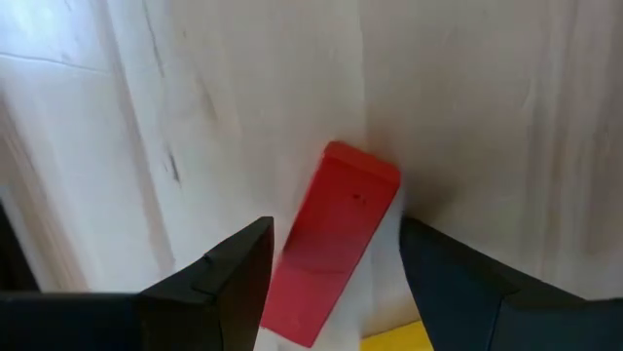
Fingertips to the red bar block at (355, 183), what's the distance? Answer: 3 cm
